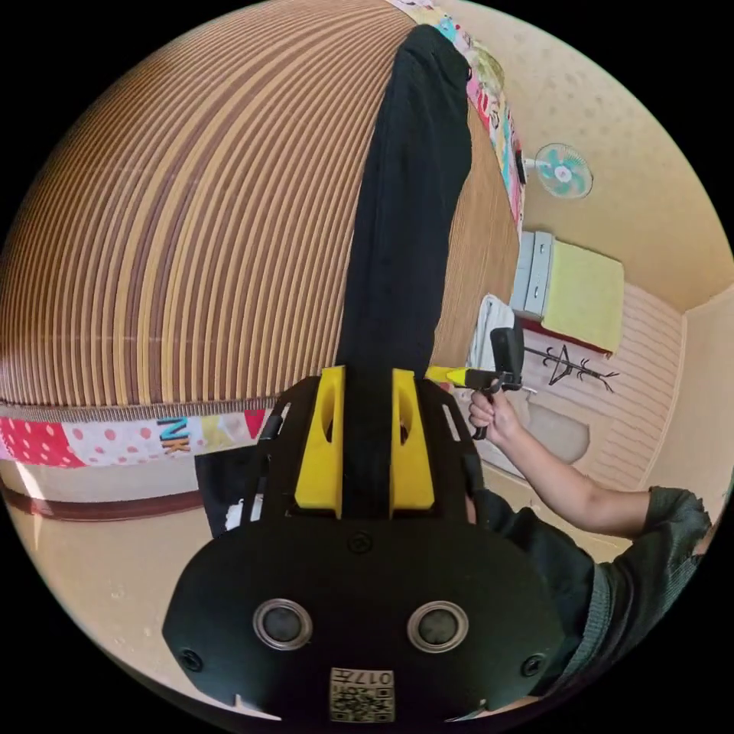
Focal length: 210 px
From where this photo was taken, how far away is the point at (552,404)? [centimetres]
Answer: 190.4 cm.
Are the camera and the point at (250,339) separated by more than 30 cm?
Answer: Nope.
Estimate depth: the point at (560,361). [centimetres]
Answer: 173.5 cm.
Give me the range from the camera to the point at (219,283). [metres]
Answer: 0.141 m.
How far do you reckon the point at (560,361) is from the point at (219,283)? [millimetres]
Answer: 2672 mm.
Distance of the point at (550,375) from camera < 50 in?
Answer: Nope.
